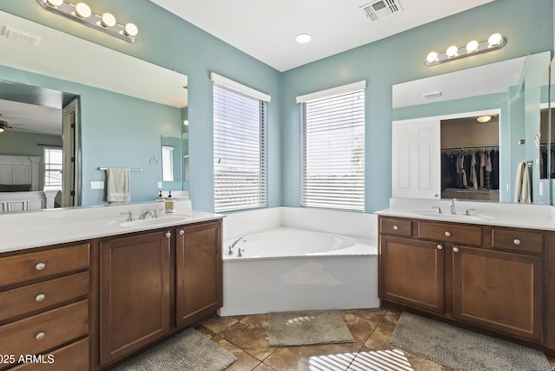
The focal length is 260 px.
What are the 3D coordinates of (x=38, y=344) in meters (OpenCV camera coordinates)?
(-1.17, 0.78, 1.31)

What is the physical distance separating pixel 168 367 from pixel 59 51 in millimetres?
2186

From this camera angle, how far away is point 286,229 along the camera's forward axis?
3.38m

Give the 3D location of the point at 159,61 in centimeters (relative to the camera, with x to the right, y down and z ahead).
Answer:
(-103, -108, 230)

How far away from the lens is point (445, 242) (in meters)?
2.07

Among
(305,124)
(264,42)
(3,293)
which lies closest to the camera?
(3,293)

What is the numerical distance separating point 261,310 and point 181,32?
8.63 feet

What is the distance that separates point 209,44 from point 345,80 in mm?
1544

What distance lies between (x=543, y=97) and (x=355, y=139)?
1.55 m

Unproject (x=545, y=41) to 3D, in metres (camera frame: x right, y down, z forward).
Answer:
(2.14, -1.15, 2.10)

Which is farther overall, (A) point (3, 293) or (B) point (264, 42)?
(B) point (264, 42)

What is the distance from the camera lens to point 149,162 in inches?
87.0

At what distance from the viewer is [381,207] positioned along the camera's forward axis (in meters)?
2.85

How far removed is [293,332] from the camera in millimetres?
2031

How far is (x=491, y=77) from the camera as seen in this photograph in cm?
229

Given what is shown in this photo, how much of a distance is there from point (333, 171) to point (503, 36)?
192 cm

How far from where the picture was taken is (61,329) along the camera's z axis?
4.53ft

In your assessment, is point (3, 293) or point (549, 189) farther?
point (549, 189)

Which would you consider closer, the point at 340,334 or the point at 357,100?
the point at 340,334

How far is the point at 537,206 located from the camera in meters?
2.09

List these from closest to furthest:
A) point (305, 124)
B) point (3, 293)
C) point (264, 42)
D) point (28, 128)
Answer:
1. point (3, 293)
2. point (28, 128)
3. point (264, 42)
4. point (305, 124)

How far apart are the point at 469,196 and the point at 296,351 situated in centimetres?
199

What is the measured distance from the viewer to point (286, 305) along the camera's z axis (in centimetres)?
236
